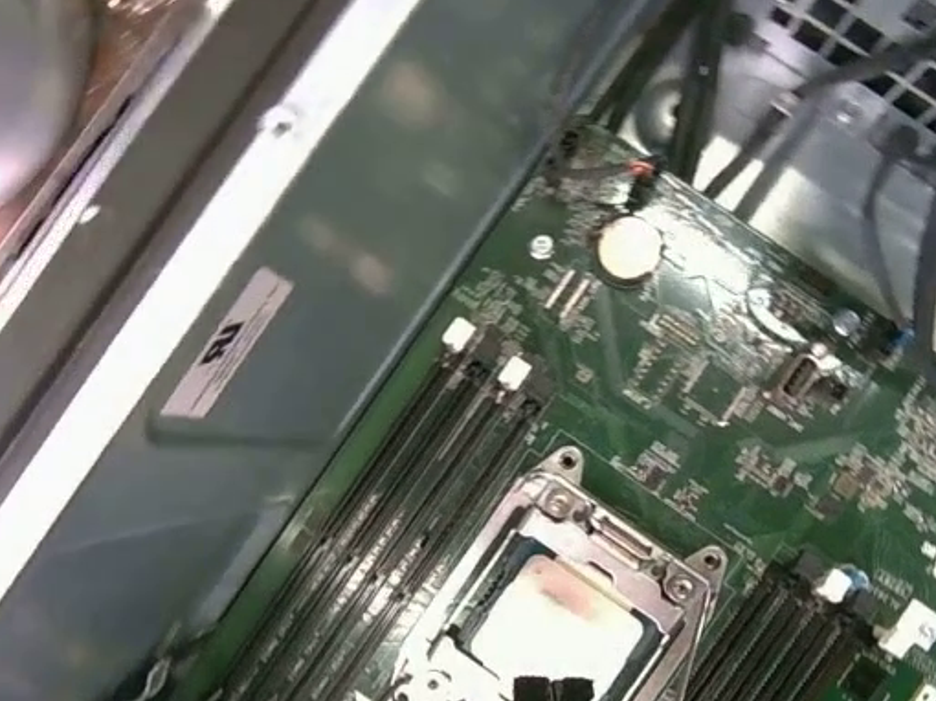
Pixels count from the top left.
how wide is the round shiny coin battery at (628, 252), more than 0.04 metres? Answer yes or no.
no
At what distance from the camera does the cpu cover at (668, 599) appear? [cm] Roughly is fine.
~23 centimetres
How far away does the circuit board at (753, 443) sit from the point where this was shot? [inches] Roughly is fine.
~9 inches
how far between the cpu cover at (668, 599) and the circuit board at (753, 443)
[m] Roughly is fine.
~0.06 metres
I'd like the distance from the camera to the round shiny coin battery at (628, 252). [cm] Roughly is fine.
~23 centimetres
